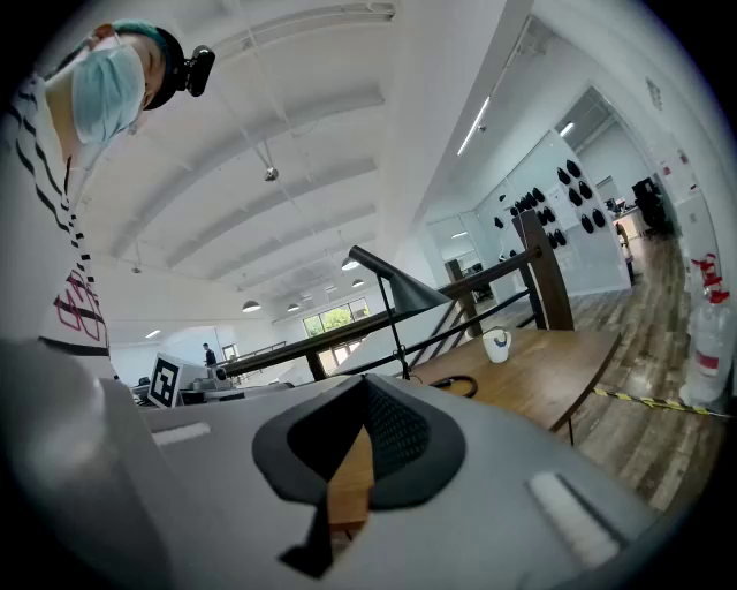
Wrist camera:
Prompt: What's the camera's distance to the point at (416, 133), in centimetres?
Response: about 167.8 cm

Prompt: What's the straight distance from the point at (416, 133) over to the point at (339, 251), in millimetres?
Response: about 4492 mm

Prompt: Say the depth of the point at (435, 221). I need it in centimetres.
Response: about 376.3 cm

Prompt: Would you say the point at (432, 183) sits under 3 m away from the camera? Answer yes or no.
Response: yes

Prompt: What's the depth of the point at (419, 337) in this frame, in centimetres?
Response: about 234.3 cm

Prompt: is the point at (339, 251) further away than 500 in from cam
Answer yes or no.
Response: no

